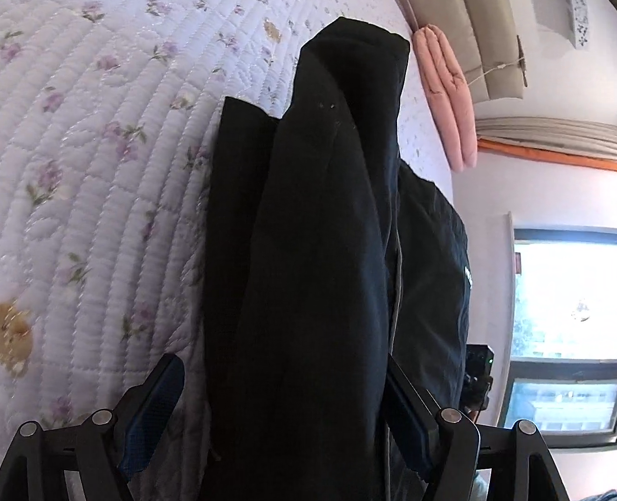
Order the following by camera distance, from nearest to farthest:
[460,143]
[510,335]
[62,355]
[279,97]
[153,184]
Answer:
[62,355], [153,184], [279,97], [460,143], [510,335]

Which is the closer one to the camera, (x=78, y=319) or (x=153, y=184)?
(x=78, y=319)

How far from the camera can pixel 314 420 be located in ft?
0.246

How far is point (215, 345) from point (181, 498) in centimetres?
8.3

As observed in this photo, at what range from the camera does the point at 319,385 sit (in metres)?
0.078

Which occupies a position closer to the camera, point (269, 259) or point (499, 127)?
point (269, 259)

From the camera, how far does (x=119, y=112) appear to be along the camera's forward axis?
0.082 metres

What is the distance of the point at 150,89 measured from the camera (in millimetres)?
92

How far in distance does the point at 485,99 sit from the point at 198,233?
6.968 ft

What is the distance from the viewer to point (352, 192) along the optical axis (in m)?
0.096

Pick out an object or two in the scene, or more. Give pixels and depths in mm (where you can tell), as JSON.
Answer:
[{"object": "folded pink quilt", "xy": [449, 97], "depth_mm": 971}, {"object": "window", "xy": [575, 334]}, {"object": "padded headboard", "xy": [472, 22]}, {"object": "large black garment", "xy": [323, 241], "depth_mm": 91}, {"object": "floral quilted bedspread", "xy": [53, 171], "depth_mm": 62}]

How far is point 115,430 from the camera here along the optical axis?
55 millimetres

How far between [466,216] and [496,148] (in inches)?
26.07

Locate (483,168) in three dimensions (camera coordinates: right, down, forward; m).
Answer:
(1.399, -0.674, 1.925)

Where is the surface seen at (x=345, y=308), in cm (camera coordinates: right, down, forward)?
(1.1, 1.7, 8.6)

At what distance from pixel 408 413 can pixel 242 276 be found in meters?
0.083

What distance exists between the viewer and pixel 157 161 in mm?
97

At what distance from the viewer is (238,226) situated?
0.396 feet
